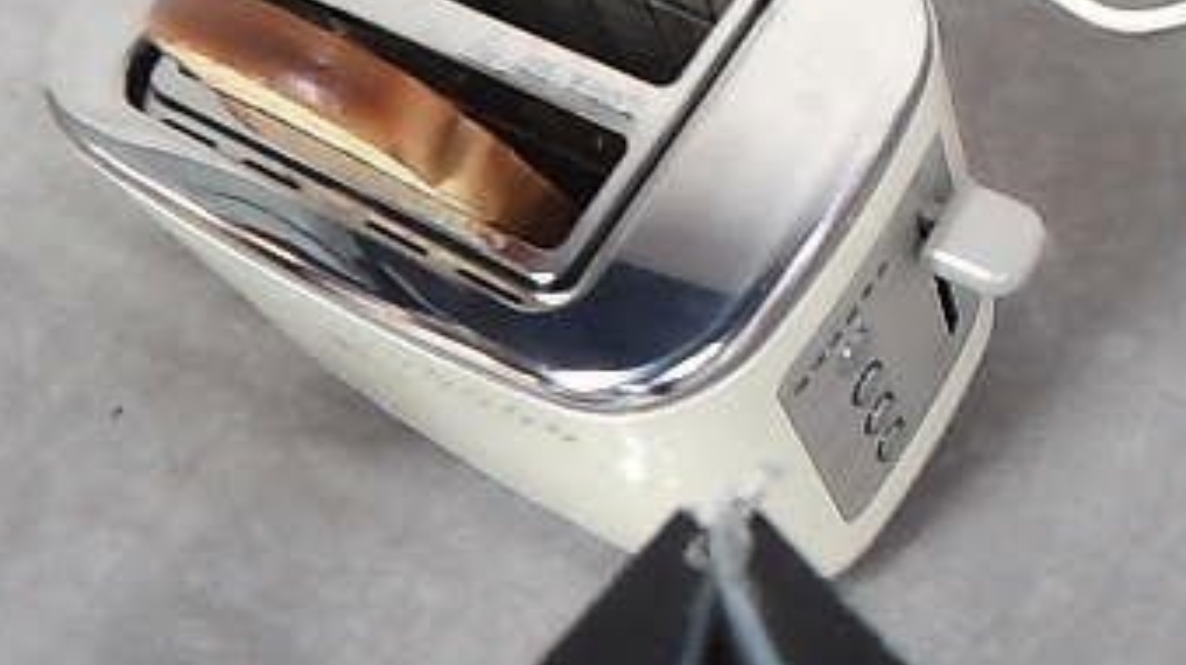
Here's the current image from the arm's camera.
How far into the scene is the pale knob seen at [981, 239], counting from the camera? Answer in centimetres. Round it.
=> 41 centimetres
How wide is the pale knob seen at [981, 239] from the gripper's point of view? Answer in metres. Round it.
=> 0.03 metres
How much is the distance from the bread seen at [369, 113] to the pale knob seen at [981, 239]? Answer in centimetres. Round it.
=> 16 centimetres
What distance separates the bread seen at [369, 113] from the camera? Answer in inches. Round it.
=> 14 inches
